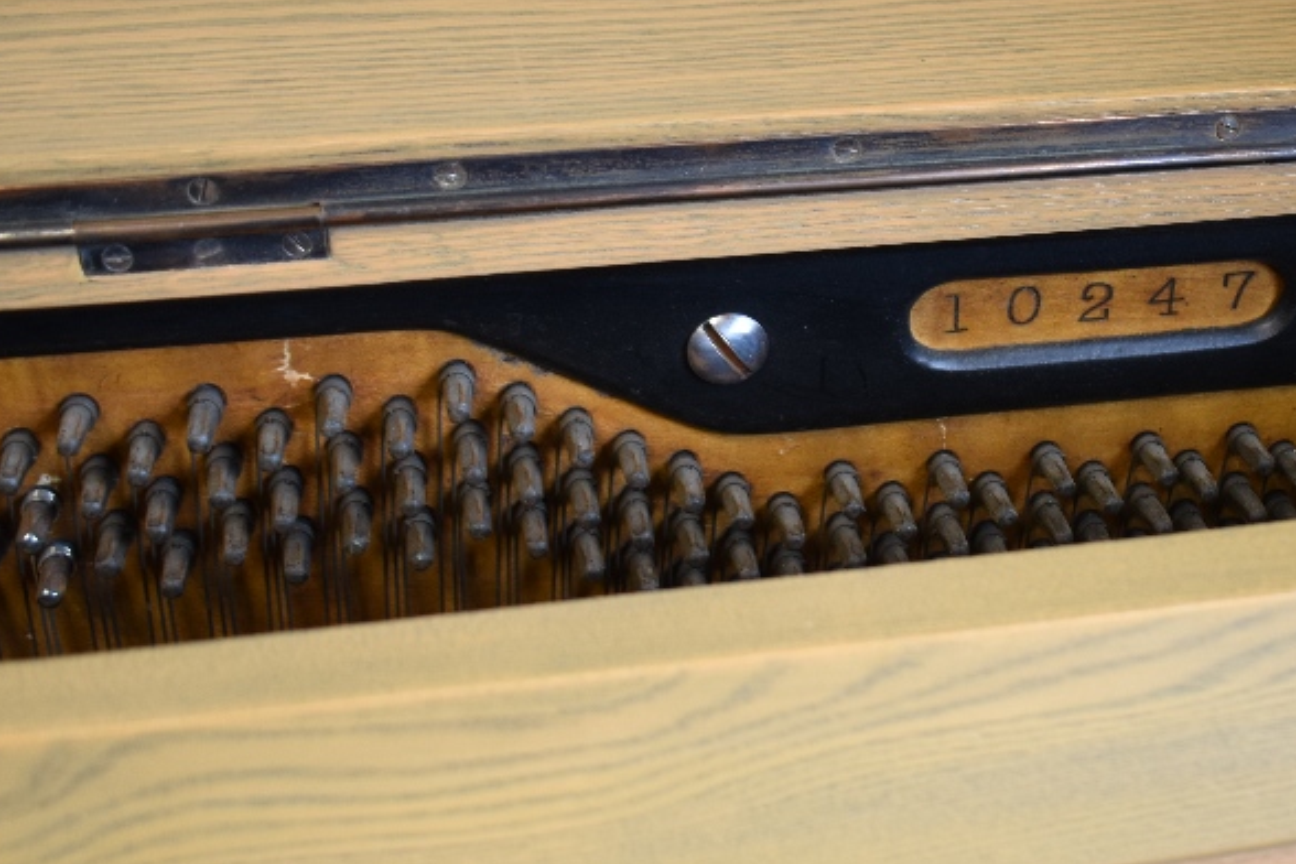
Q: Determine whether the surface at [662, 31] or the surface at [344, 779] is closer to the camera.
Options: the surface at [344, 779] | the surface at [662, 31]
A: the surface at [344, 779]
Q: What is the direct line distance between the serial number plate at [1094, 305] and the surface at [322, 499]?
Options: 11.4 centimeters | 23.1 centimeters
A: 23.1 centimeters
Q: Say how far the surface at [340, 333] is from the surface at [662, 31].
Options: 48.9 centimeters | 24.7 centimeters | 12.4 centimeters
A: 12.4 centimeters
